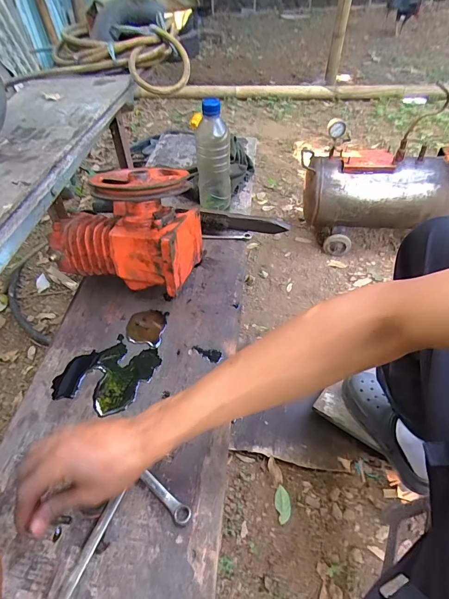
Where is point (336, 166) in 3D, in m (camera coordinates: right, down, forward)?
(0.372, -0.442, 1.149)

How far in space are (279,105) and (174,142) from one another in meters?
1.517

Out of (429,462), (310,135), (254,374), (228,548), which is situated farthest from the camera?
(310,135)

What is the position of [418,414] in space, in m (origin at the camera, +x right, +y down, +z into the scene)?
(0.344, 0.203, 0.611)

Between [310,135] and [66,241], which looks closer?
[66,241]

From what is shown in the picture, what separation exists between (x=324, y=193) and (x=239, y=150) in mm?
490

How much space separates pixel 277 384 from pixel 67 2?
268.4 centimetres

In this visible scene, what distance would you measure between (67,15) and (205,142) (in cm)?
222.4

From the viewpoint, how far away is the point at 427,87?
7.039 ft

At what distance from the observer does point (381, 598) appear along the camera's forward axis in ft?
1.111

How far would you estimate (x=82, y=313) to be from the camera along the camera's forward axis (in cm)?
57.2

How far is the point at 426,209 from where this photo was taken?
112.7 centimetres

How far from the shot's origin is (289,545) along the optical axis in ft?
2.324

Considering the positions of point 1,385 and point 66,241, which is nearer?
point 66,241

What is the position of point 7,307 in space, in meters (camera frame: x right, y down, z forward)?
(-0.729, 0.027, 1.160)

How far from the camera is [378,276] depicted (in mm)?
1234

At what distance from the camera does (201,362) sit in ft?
1.690

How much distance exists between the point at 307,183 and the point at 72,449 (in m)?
1.067

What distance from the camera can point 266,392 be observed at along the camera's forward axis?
0.314 meters

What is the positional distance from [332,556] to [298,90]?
7.833ft

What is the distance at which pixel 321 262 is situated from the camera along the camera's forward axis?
50.13 inches

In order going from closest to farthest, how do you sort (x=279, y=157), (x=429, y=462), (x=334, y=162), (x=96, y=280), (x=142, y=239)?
(x=429, y=462)
(x=142, y=239)
(x=96, y=280)
(x=334, y=162)
(x=279, y=157)
